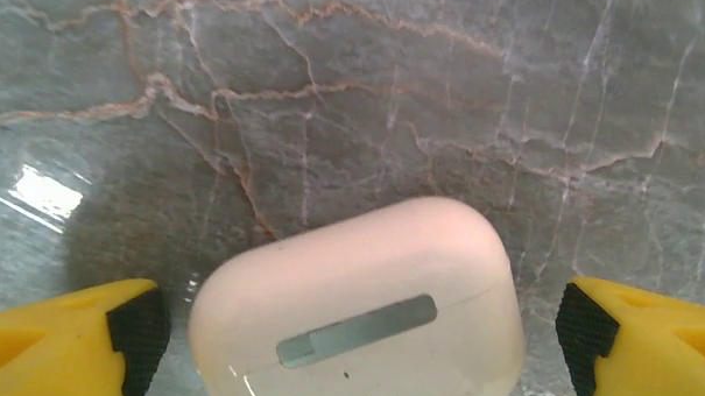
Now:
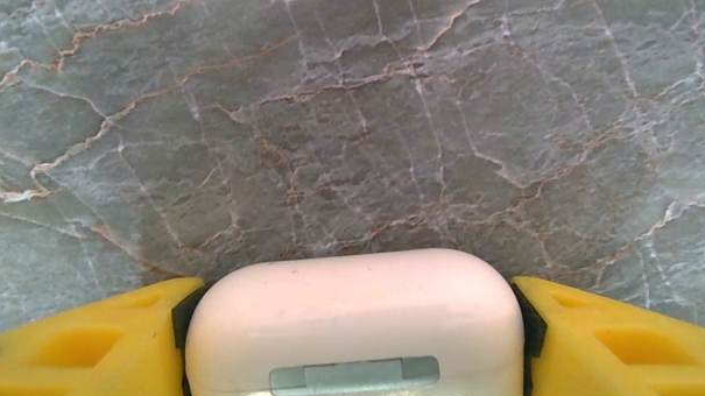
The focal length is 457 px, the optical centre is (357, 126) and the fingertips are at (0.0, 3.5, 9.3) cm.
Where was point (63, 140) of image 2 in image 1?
[262, 81]
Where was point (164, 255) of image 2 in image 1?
[284, 226]
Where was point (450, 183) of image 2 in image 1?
[542, 279]
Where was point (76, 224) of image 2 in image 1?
[223, 158]
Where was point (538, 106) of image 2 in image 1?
[634, 253]
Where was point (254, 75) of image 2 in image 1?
[455, 119]
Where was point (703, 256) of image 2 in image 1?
out of view
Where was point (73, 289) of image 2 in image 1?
[179, 214]
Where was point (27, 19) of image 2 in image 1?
out of view
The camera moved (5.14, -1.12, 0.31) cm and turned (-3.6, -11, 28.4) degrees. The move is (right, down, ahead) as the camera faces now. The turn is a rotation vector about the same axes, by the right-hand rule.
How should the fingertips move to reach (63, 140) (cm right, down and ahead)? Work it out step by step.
Match in image 1: (262, 81)
Lens distortion: small
With the camera's turn undone = (262, 81) rotated by (3.6, 11, -28.4) degrees = (331, 83)
Disparity in x = 331 - 63 = 268 px
Pixels from centre = 331 - 357 = -26 px
Depth = (focal length * move right - pixels from centre * move ahead) / disparity = (457 * 5.14 - (-26) * 0.31) / 268 = (2348.98 - (-8.06)) / 268 = 2357.04 / 268 = 8.8 cm
Right of the camera = (x - centre x) * depth / focal length = (63 - 357) * 8.8 / 457 = -5.7 cm
Down from the camera = (y - centre y) * depth / focal length = (140 - 126) * 8.8 / 457 = 0.3 cm
Offset = (right, down, depth) - fingertips = (-5.7, 0.3, 8.8) - (0.0, 3.5, 9.3) = (-5.7, -3.2, -0.5) cm
Would the fingertips close on that exact spot? no
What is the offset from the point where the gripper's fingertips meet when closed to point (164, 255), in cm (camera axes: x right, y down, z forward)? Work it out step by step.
Match in image 1: (284, 226)
Lens distortion: small
With the camera's turn undone = (284, 226) rotated by (3.6, 11, -28.4) degrees = (418, 198)
Disparity in x = 418 - 164 = 254 px
Pixels from centre = 418 - 357 = 61 px
Depth = (focal length * move right - pixels from centre * move ahead) / disparity = (457 * 5.14 - 61 * 0.31) / 254 = (2348.98 - 18.91) / 254 = 2330.07 / 254 = 9.2 cm
Right of the camera = (x - centre x) * depth / focal length = (164 - 357) * 9.2 / 457 = -3.9 cm
Down from the camera = (y - centre y) * depth / focal length = (255 - 126) * 9.2 / 457 = 2.6 cm
Offset = (right, down, depth) - fingertips = (-3.9, 2.6, 9.2) - (0.0, 3.5, 9.3) = (-3.9, -0.9, -0.1) cm
Would the fingertips close on that exact spot? maybe
